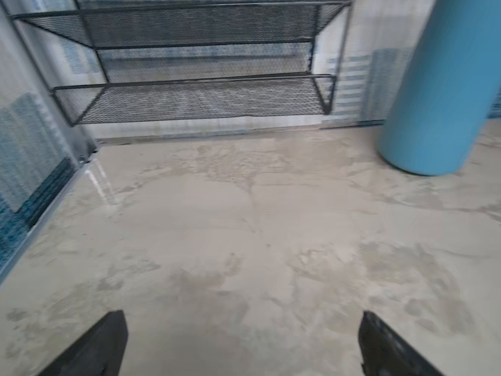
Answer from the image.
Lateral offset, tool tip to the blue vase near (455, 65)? Right 21.5 cm
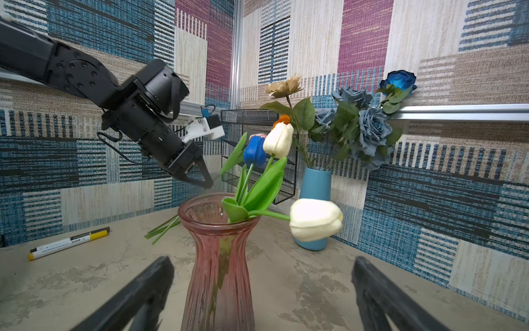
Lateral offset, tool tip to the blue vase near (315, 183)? Right 15.1 cm
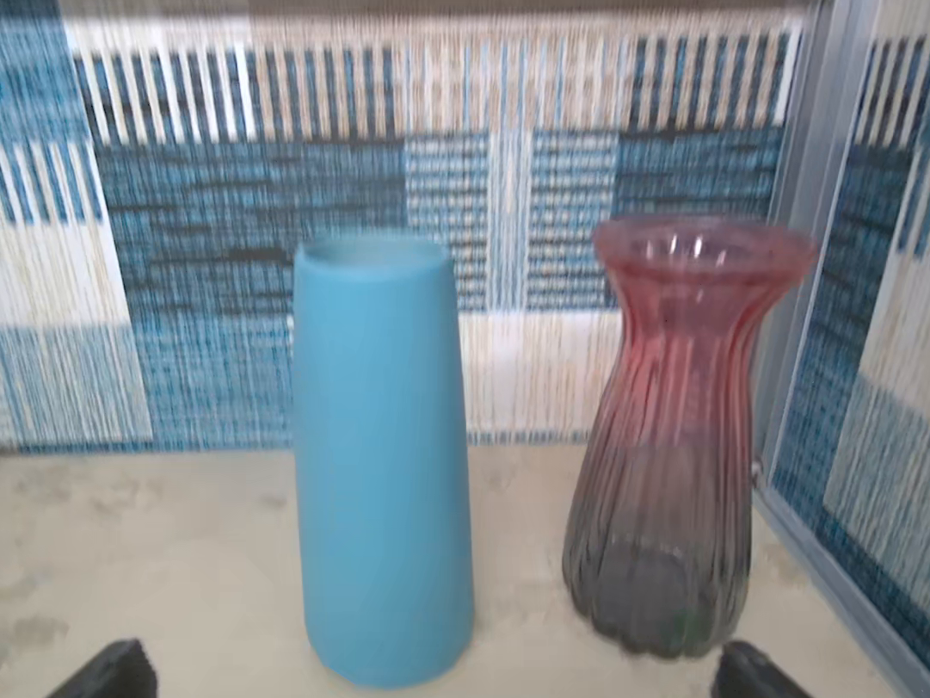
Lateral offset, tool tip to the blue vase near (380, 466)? Left 1.9 cm
